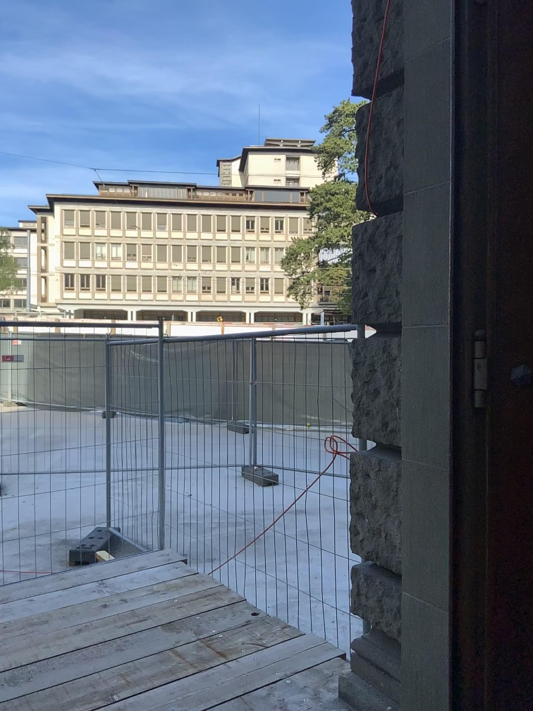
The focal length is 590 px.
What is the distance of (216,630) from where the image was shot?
10.8 ft

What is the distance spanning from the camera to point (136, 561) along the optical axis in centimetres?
445

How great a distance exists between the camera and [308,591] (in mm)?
4418

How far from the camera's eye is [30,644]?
314 centimetres

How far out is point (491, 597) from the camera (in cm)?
172

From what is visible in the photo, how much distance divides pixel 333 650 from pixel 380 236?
2.20 m

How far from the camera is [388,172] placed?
236 centimetres

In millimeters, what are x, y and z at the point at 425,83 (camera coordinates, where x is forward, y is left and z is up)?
(2121, -570, 945)

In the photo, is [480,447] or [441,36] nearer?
[480,447]

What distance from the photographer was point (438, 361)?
212 cm

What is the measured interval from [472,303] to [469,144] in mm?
477

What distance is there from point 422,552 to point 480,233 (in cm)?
119

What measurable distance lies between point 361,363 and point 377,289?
1.14ft

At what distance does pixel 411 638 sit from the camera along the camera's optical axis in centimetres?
222

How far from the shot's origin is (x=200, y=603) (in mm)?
3652

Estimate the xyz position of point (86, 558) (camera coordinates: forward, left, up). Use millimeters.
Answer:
(4785, 1447, -1698)

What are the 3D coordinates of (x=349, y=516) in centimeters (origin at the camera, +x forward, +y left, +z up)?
(265, -38, -75)

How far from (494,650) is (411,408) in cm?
87

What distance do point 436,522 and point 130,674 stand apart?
5.69 feet
